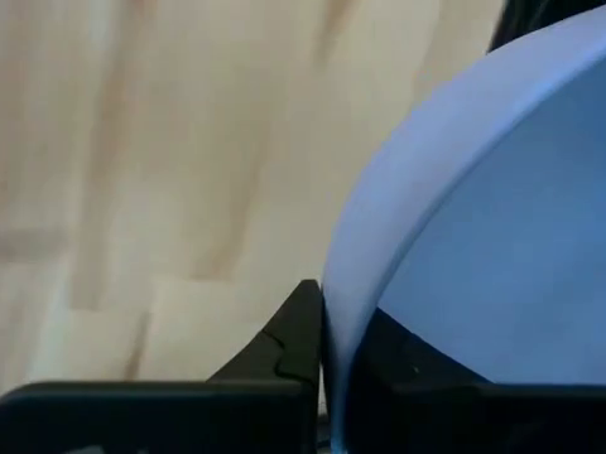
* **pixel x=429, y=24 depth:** 10.4 inches.
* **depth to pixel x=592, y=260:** 5.2 inches.
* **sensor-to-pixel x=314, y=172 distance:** 10.1 inches.
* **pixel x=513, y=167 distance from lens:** 4.3 inches.
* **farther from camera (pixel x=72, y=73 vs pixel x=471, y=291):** Pixel x=72, y=73.
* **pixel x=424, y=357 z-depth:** 2.6 inches.
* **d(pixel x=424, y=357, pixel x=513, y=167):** 2.7 inches.
